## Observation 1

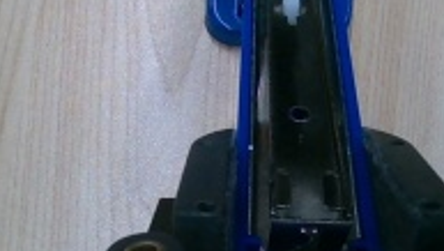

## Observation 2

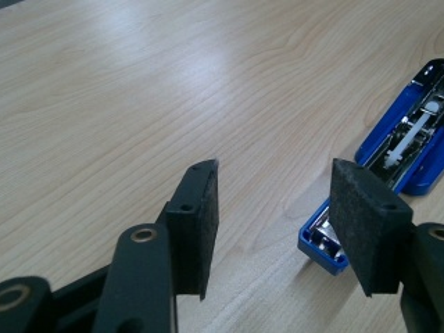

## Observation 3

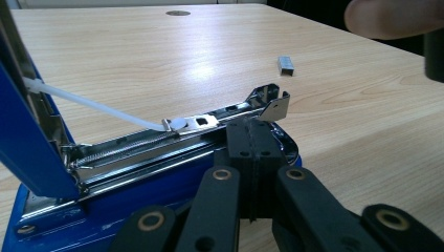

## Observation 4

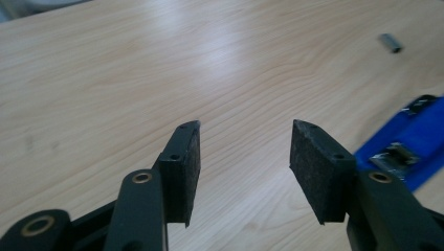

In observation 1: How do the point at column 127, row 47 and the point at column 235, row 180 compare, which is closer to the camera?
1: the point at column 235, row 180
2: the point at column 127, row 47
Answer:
1
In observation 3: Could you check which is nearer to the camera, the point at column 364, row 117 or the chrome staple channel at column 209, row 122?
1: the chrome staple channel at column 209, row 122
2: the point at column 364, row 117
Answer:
1
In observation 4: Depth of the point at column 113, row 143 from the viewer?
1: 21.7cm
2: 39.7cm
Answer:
1
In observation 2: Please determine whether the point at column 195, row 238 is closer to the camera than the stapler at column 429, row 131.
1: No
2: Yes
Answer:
2
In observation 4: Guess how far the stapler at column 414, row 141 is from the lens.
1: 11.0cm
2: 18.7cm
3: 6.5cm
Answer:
2
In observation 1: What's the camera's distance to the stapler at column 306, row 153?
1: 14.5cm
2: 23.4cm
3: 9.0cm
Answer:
3
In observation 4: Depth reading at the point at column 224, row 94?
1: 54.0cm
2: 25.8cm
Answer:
2
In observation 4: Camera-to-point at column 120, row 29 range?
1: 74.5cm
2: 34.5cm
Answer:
2
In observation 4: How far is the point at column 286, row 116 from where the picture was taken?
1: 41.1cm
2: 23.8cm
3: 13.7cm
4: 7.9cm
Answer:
2
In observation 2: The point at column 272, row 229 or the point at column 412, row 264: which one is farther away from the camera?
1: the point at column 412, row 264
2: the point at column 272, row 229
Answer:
2
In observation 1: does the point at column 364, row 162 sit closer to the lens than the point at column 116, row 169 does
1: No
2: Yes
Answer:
2
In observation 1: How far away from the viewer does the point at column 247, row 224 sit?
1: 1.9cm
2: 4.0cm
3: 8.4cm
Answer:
3
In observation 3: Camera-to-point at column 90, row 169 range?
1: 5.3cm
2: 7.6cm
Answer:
2
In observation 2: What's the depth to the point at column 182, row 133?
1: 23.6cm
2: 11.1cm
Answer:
1
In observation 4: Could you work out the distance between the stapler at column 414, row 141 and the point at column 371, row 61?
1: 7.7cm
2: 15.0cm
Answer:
2
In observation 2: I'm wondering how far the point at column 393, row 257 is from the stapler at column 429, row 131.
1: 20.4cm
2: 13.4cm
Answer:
2
